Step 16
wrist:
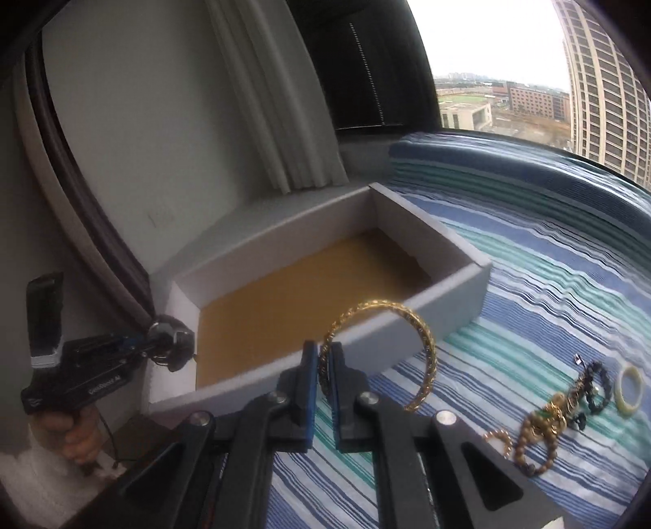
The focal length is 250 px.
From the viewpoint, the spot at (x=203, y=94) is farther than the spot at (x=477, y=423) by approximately 0.449 m.
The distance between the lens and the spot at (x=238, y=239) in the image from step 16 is 0.716 m.
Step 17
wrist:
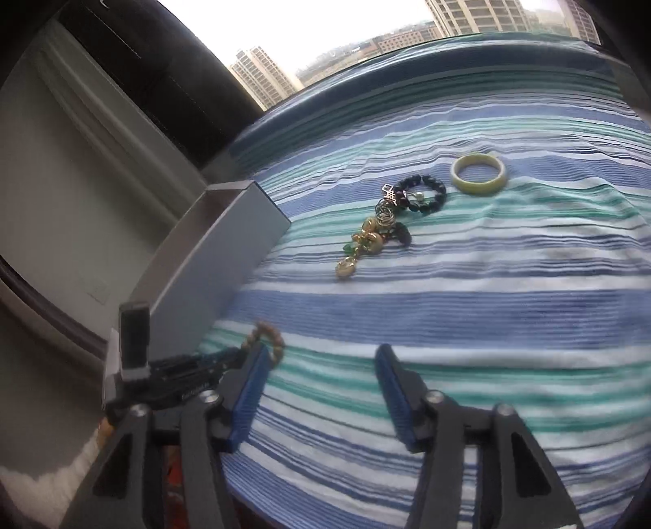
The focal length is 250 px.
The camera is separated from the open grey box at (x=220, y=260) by 0.374 m.
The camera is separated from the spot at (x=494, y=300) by 0.171 m.
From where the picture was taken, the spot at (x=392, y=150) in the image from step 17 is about 0.375 m away.
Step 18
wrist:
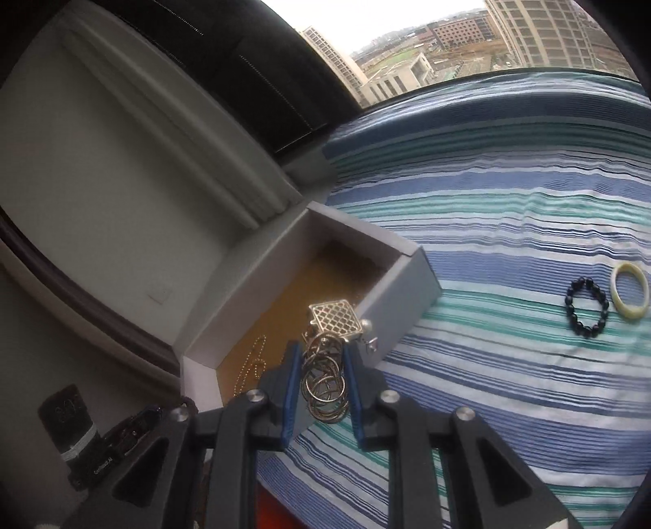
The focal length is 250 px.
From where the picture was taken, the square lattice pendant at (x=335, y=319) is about 0.134 m away.
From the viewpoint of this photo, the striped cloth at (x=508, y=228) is 0.299 m away.
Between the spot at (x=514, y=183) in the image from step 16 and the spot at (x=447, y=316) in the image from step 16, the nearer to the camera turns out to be the spot at (x=447, y=316) in the image from step 16.
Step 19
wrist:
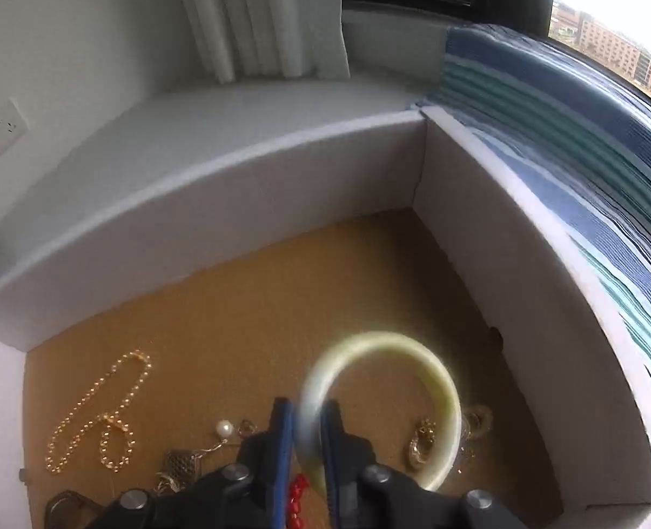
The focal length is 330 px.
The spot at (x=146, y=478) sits 0.176 m from the camera.
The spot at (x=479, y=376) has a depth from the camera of 0.204 m.
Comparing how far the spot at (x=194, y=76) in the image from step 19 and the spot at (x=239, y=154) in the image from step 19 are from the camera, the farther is the spot at (x=194, y=76) in the image from step 19.
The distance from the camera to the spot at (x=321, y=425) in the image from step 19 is 0.102 m.
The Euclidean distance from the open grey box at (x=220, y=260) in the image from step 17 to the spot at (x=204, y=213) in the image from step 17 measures 0.297 m.
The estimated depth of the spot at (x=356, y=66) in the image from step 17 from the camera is 0.496 m.
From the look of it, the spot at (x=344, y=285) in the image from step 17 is 0.270 m from the camera.
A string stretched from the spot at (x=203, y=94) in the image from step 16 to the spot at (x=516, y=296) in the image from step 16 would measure 1.092 m.
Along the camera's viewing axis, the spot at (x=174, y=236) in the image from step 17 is 0.556 m out.
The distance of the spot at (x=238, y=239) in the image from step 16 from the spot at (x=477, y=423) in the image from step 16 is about 0.723 m.
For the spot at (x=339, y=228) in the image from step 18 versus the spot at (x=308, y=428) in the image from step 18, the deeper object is the spot at (x=339, y=228) in the image from step 18.
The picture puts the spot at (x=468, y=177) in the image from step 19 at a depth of 0.202 m.
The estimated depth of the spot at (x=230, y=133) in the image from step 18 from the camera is 0.644 m.
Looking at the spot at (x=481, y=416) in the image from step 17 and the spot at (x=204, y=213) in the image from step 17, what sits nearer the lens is the spot at (x=481, y=416) in the image from step 17.
